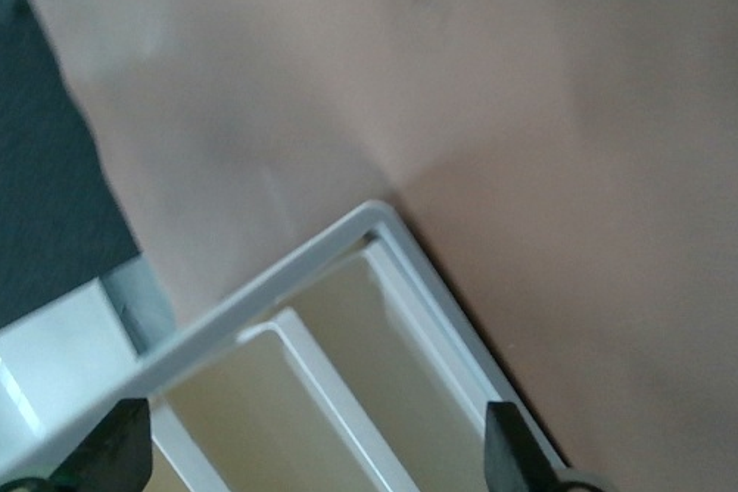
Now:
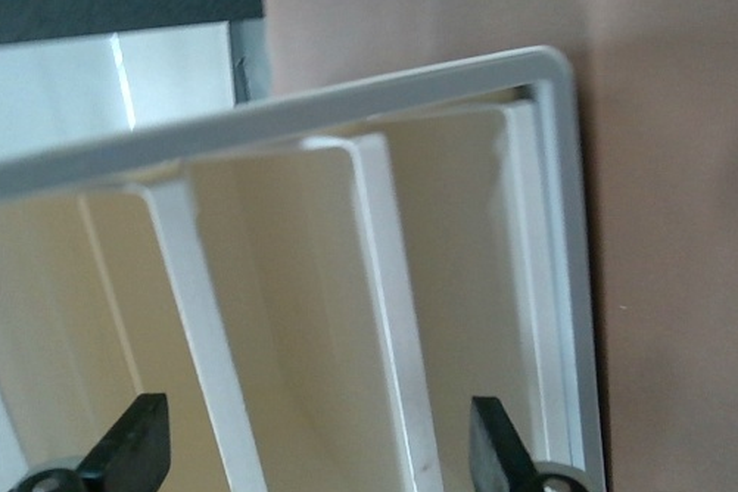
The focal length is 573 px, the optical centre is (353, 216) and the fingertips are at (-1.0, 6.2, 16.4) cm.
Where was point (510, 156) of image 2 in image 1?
[384, 281]
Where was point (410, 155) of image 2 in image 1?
[316, 313]
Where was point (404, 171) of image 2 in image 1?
[318, 327]
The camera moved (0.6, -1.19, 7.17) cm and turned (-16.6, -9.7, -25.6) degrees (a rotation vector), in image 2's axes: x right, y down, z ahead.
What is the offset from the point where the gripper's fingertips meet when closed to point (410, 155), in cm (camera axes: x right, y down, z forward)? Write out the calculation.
Same point in image 1: (316, 313)
Lens distortion: small
Corrected for the turn = (316, 313) rotated by (16.6, 9.7, 25.6) degrees = (409, 147)
Shift in y = 147 − 155 = -8 px, too small to triangulate
Depth ≈ 28.2 cm
Right of the camera = (x − centre x) × depth ÷ focal length = (410 − 353) × 28.2 ÷ 573 = 2.8 cm
Down from the camera = (y − centre y) × depth ÷ focal length = (155 − 216) × 28.2 ÷ 573 = -3.0 cm
From the fingertips = (right, down, depth) − fingertips = (2.8, -3.0, 28.2) − (-1.0, 6.2, 16.4) = (3.8, -9.2, 11.8) cm
Between the fingers? no
